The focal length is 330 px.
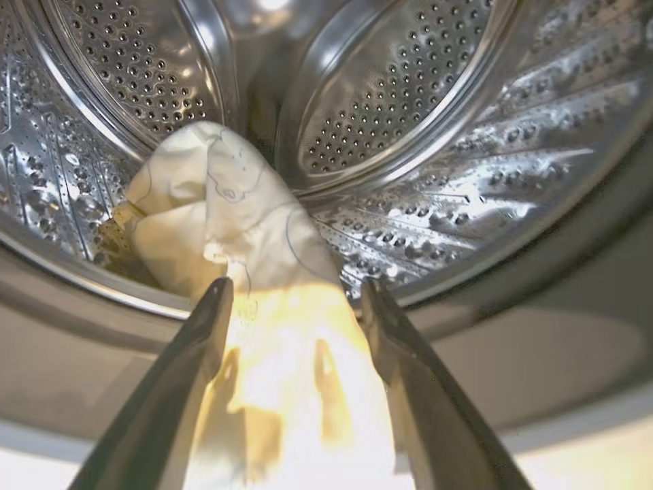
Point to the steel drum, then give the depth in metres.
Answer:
(422, 88), 0.374 metres

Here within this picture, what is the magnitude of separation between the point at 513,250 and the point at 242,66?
1.065 ft

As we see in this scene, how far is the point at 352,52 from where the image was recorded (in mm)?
335

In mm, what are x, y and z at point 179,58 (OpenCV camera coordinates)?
(-176, -224, 376)

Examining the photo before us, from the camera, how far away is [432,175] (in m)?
0.384

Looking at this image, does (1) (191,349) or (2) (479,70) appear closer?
(1) (191,349)

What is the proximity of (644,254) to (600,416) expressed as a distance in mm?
59

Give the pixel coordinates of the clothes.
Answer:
(224, 197)

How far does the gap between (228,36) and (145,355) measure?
1.054 feet

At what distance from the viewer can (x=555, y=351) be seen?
0.134 m

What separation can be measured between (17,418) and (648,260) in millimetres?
242

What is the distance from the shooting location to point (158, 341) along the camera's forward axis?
0.183m

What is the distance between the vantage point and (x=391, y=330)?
3.46 inches

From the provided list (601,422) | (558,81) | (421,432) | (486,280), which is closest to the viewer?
(421,432)

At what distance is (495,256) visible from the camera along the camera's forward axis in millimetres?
175

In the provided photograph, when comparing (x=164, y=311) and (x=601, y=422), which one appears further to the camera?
(x=164, y=311)

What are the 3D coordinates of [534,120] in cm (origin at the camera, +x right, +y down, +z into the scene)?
(18.9, -11.3, 30.9)

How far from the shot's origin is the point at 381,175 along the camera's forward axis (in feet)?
1.410

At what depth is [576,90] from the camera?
11.04 inches
